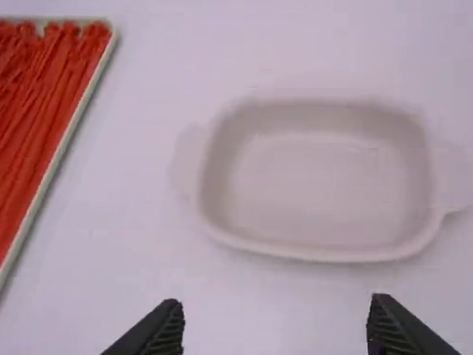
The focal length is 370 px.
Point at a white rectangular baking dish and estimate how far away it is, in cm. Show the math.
Location: (315, 250)
Opposite edges: (179, 181), (462, 181)
Span in the image = 462 - 179 = 283 px
Actual span ≈ 22.4 cm
Distance from the camera = focal length × actual span / span in the image = 370 × 22.4 / 283 = 29.3 cm
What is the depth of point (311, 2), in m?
0.438
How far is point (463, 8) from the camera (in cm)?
40.5
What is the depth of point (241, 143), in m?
0.352
